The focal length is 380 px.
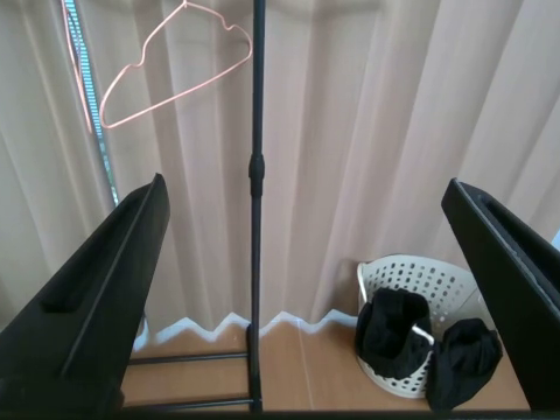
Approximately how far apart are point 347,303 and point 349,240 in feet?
1.056

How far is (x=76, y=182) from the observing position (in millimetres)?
1016

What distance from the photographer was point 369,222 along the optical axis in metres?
1.200

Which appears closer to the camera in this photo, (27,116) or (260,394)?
(27,116)

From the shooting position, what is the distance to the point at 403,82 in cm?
90.6

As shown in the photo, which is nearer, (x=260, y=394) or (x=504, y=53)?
(x=504, y=53)

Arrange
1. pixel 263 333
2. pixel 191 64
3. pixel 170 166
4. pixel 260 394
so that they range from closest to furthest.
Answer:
pixel 191 64 → pixel 170 166 → pixel 260 394 → pixel 263 333

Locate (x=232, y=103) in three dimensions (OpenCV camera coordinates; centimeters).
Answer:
(-11.5, -26.3, 93.6)

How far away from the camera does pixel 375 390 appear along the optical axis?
1276mm

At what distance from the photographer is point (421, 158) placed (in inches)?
41.35

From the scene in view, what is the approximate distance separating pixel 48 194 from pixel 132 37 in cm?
47.5

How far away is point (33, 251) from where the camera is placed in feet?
3.706

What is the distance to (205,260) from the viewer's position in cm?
118.8

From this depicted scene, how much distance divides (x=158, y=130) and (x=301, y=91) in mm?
373

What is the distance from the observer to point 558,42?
0.882 m

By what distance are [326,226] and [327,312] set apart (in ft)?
1.529

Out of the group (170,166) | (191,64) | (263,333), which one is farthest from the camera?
(263,333)

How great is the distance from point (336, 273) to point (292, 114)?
620 mm

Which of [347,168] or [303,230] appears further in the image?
[303,230]

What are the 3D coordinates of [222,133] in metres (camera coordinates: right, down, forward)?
(-0.150, -0.201, 0.999)

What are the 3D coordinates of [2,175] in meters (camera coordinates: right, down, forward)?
(-0.712, -0.089, 0.968)

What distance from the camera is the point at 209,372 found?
1289mm

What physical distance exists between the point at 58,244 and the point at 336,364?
98.3cm
